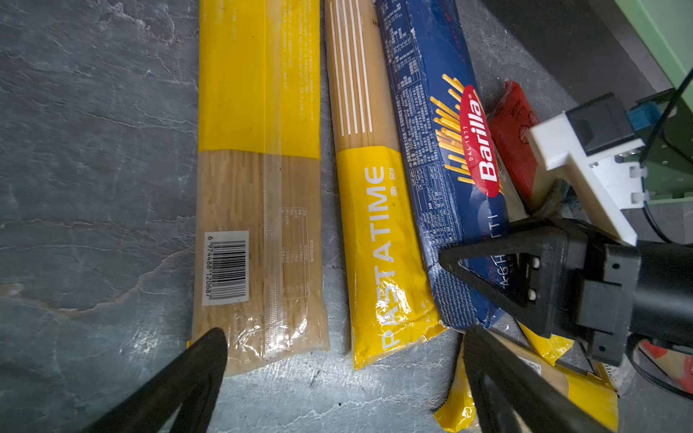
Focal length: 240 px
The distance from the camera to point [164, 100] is 6.4 in.
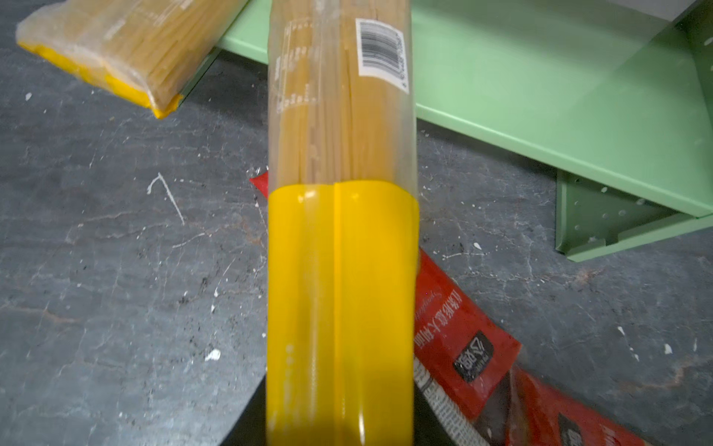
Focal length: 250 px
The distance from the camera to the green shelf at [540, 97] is 7.4 in.
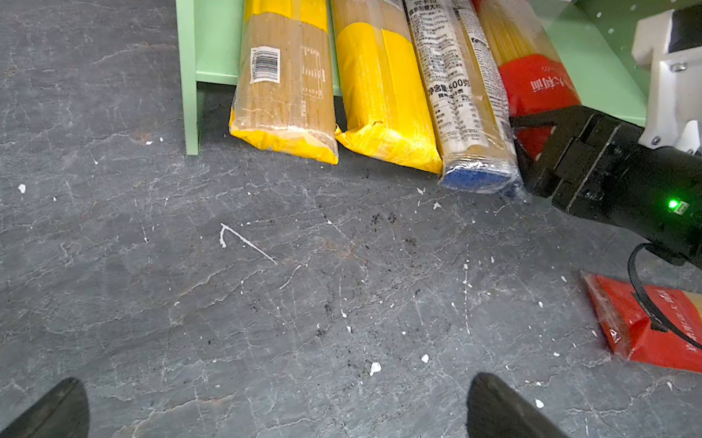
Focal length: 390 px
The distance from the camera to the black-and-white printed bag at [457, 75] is 14.0 in.
